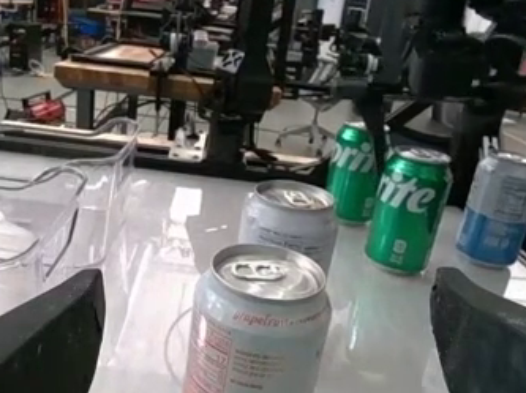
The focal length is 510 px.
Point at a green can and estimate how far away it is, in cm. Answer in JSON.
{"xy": [414, 185], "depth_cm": 50.5}
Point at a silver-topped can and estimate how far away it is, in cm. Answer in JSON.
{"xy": [288, 213], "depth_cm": 32.1}
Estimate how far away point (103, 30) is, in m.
3.921
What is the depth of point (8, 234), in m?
0.510
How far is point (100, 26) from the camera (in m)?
3.906
